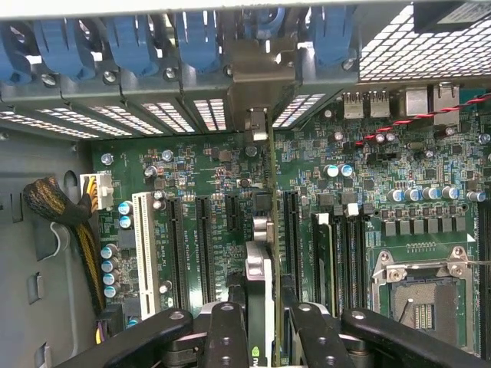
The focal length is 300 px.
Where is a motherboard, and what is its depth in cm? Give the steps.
Pixel: (377, 226)
Opposite edges: (107, 209), (479, 230)
Size in the image = sqrt((479 - 107)^2 + (230 - 209)^2) = 373 px
Physical size ≈ 27.1 cm
Depth = focal length * physical size / size in the image = 300 * 27.1 / 373 = 21.8 cm
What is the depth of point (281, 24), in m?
0.097
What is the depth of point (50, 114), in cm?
12.4
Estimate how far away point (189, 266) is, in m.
0.215
